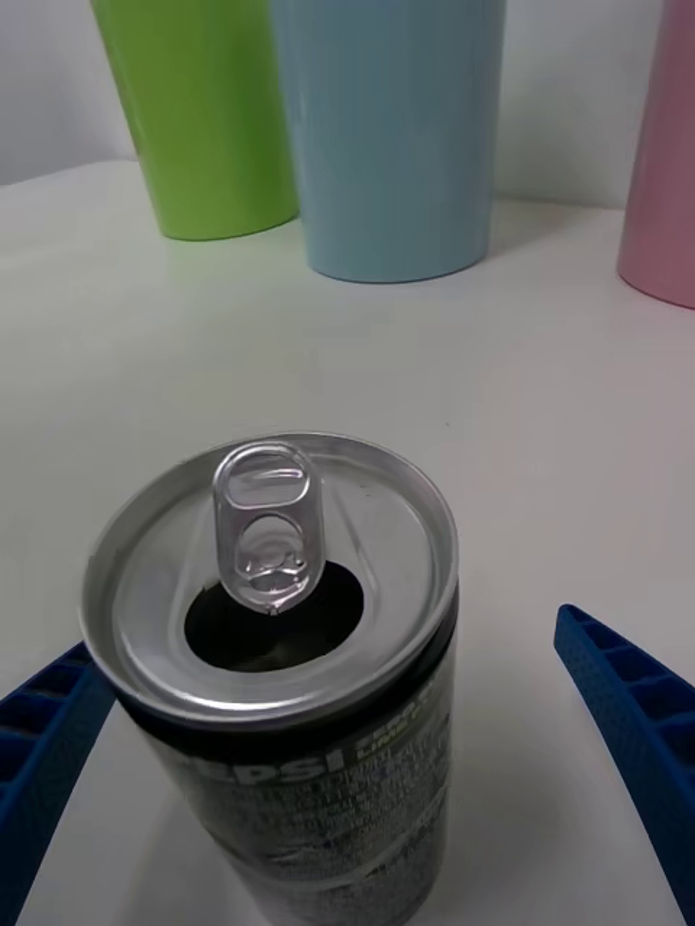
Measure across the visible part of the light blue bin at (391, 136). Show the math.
True size ≈ 14.2 cm
Opposite edges: (291, 141), (494, 141)
Size in the image = 494 - 291 = 203 px
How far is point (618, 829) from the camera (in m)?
0.137
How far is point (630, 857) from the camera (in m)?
0.132
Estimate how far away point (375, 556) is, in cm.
7.9
